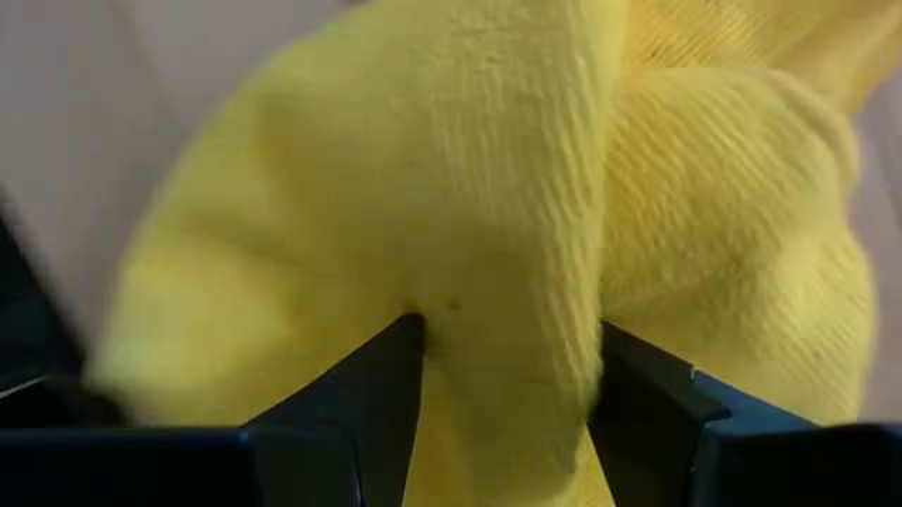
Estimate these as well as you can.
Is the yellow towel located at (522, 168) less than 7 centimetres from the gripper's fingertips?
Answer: Yes.
